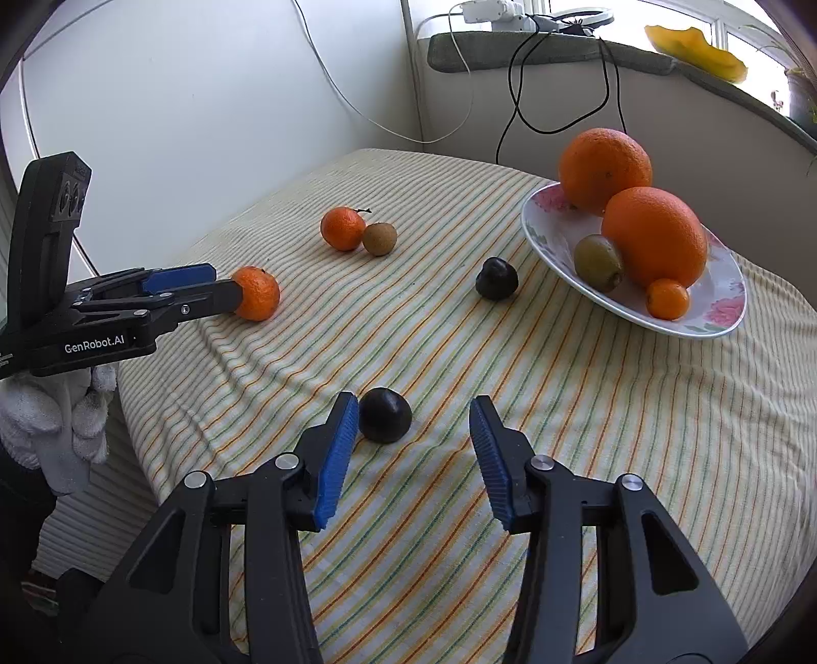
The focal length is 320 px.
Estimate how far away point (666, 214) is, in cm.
12.6
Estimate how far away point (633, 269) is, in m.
0.152
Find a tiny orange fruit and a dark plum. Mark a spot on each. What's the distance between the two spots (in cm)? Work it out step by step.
Tiny orange fruit: at (667, 299), depth ≈ 12.9 cm
Dark plum: at (384, 414), depth ≈ 12.5 cm
Gap across the image ≈ 15.8 cm
Depth gap = 12.9 - 12.5 = 0.4 cm
Straight-line distance = √(gap across the image² + depth gap²) = √(15.8² + 0.4²) = 15.8 cm
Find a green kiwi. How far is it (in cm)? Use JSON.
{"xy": [598, 262], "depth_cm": 14.9}
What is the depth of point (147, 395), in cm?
16.6
